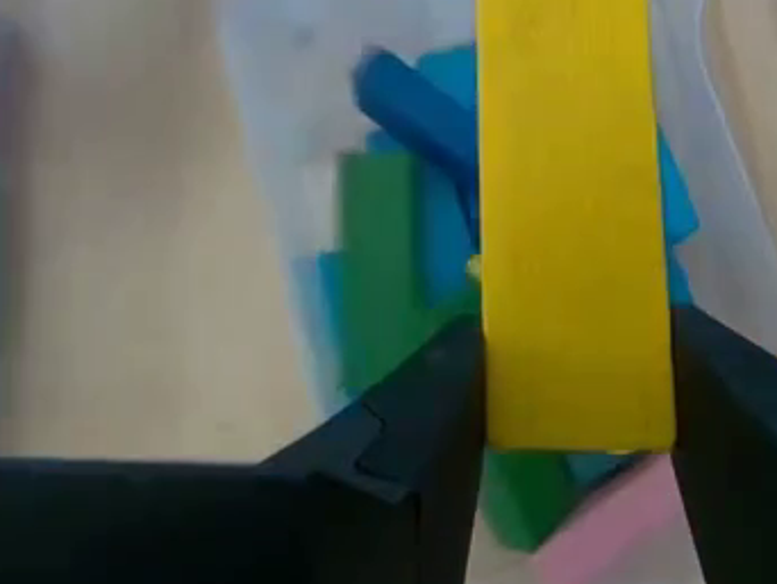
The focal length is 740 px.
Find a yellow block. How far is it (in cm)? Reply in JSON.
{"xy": [573, 269], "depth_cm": 9.8}
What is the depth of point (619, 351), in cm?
9.4
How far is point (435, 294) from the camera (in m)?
0.231
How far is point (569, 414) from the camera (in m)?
0.093
